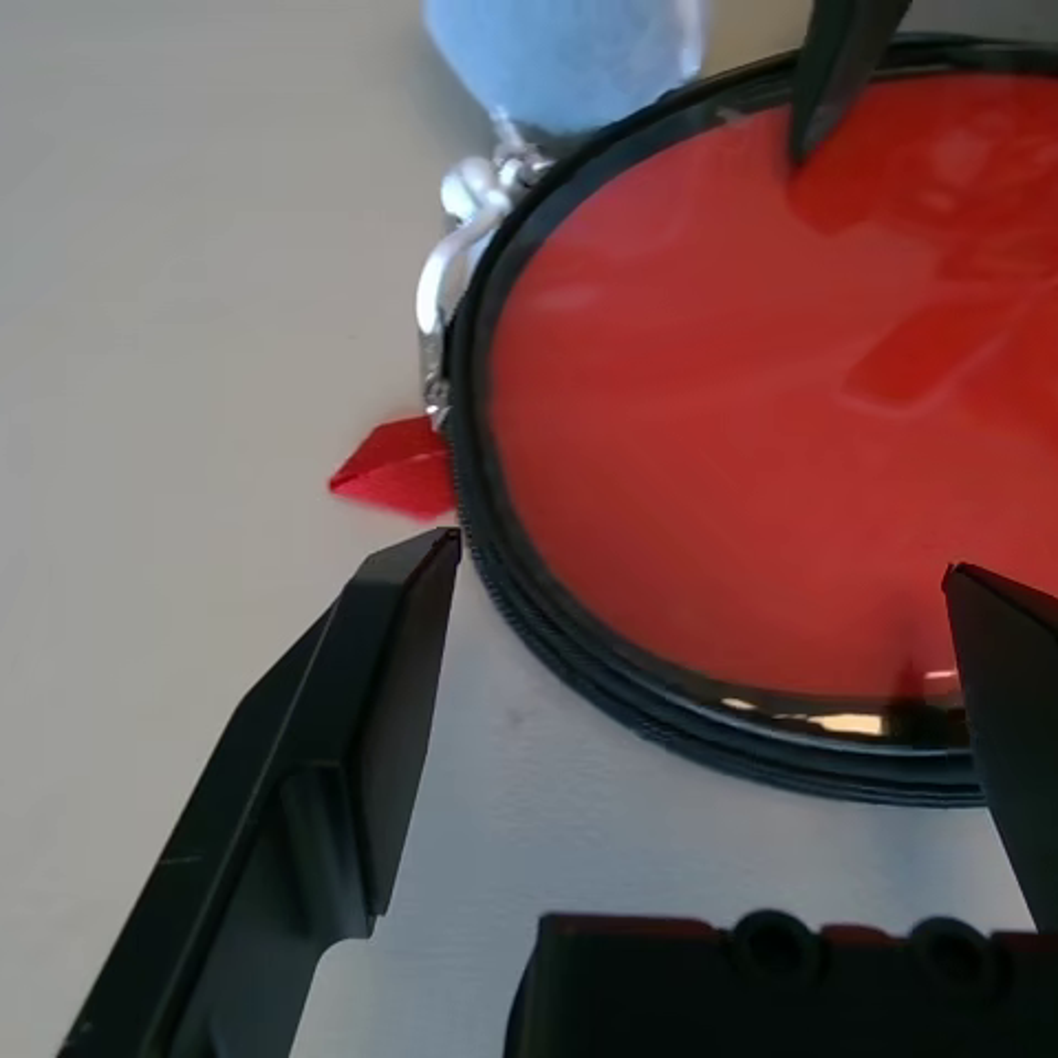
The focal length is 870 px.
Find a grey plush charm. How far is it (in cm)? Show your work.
Location: (565, 67)
Edge pixels: (452, 68), (699, 68)
Size in the image = 699 - 452 = 247 px
True size ≈ 6.1 cm
Distance from the camera = focal length · true size / size in the image = 870 · 6.1 / 247 = 21.5 cm
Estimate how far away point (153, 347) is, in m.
0.218
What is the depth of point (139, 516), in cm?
19.4
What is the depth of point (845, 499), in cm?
15.7
